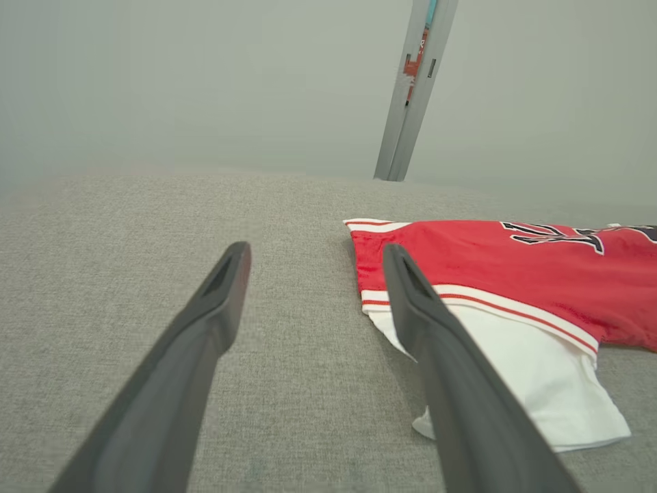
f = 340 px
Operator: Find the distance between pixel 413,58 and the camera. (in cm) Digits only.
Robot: 63.3
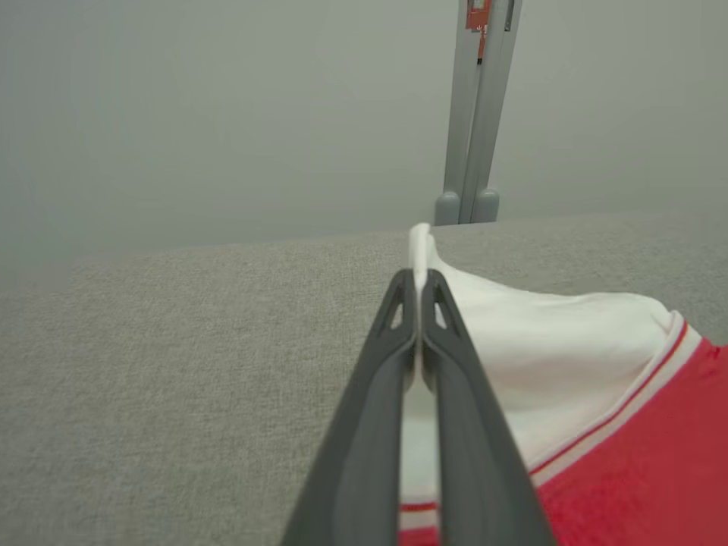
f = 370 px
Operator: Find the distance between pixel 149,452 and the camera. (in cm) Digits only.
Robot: 16.4
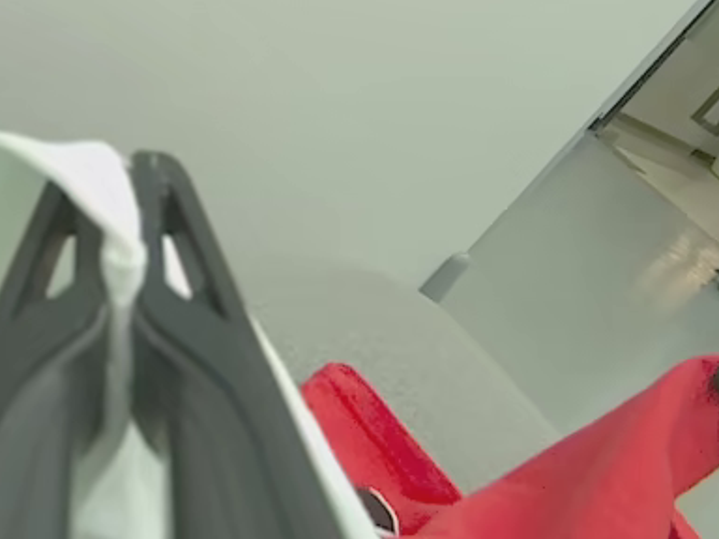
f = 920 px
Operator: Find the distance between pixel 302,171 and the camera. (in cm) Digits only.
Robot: 104.4
